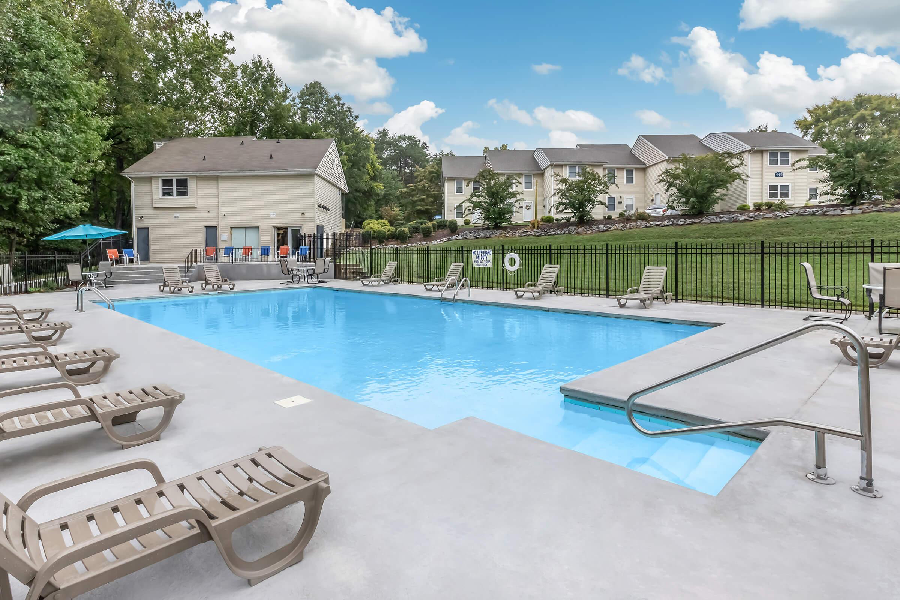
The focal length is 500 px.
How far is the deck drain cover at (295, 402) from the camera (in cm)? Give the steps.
Edge pixels: (274, 401), (311, 399)
True size: about 36.6 cm
Size in the image = sqrt((311 - 274)^2 + (401 - 399)^2) = 37 px
Depth = focal length * true size / size in the image = 500 * 36.6 / 37 = 494.6 cm
